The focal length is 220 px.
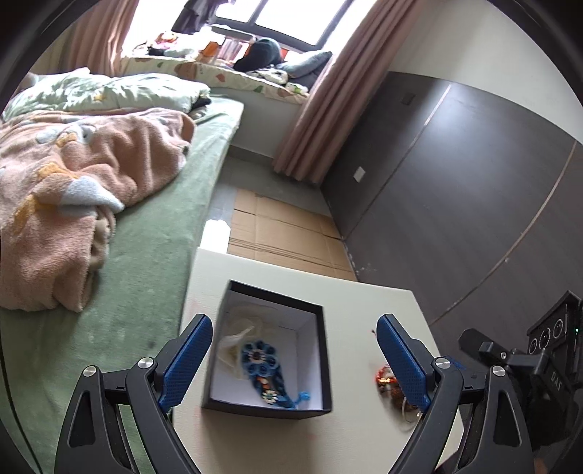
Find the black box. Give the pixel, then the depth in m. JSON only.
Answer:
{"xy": [324, 350], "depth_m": 0.196}

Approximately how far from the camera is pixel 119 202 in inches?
9.11

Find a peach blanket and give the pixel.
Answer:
(73, 171)

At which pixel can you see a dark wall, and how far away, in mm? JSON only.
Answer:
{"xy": [456, 204], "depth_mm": 679}

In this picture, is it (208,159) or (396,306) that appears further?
(208,159)

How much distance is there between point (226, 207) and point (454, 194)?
3.504 feet

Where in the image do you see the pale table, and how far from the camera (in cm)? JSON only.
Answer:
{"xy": [277, 441], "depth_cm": 15.8}

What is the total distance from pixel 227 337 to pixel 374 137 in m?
1.45

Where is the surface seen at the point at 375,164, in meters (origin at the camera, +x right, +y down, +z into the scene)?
(0.489, -0.532, 1.199)

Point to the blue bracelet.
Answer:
(264, 368)

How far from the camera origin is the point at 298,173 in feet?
5.21

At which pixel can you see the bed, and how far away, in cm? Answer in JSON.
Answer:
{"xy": [146, 277], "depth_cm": 21.8}

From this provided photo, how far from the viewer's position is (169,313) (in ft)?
0.69

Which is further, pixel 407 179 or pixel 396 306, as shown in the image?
pixel 407 179

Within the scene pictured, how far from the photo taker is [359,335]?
0.991ft

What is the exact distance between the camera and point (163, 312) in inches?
8.08

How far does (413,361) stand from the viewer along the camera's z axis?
7.1cm

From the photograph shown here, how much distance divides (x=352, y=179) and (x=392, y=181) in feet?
1.29

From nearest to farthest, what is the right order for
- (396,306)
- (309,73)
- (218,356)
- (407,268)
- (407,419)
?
(218,356) < (407,419) < (396,306) < (407,268) < (309,73)

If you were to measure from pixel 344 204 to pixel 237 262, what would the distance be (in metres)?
1.25

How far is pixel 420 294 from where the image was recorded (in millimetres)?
770

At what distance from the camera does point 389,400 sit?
9.30 inches

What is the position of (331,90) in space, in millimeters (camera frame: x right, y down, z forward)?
(246, -1063, 1168)
